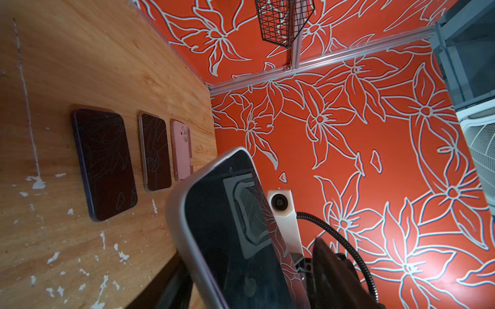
Express the location of the dark phone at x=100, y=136 relative to the camera as a 3D vector in centimeters, with the axes being x right, y forward, z up.
Answer:
(-22.2, 25.4, 1.6)
